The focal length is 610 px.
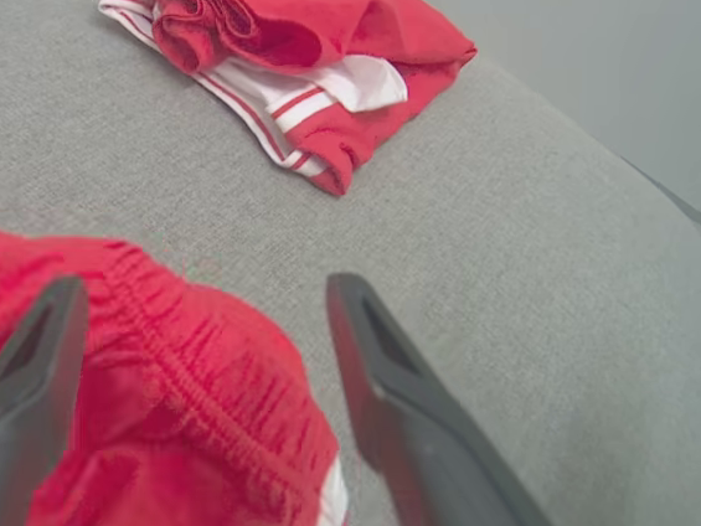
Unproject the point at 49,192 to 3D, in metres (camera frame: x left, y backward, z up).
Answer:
(0.120, -0.226, 0.028)

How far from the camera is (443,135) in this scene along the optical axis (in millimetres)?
390

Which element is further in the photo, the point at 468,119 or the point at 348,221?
the point at 468,119

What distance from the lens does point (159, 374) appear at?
116 millimetres

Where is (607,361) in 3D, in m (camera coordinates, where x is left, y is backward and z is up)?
(-0.127, -0.339, -0.050)

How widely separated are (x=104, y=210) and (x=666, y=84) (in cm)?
91.9

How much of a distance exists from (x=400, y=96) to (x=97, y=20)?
6.77 inches

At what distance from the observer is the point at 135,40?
12.35 inches

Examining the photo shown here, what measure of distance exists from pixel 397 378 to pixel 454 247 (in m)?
0.252

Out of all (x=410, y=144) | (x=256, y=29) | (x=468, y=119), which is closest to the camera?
(x=256, y=29)

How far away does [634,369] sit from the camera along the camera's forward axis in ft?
1.145

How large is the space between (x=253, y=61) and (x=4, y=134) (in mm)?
125

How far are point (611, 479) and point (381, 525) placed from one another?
0.424 ft

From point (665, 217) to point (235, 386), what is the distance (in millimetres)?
415

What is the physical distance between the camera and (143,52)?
30.9cm

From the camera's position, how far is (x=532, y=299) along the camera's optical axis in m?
0.337

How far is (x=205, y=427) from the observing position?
117mm

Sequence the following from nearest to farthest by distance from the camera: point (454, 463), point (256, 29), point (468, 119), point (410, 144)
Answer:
point (454, 463)
point (256, 29)
point (410, 144)
point (468, 119)

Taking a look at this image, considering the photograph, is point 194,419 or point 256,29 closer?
point 194,419

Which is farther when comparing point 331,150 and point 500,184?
point 500,184

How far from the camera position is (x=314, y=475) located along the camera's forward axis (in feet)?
0.421

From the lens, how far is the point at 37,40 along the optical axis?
28.3 cm

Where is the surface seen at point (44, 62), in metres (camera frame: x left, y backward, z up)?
(0.148, -0.273, 0.099)
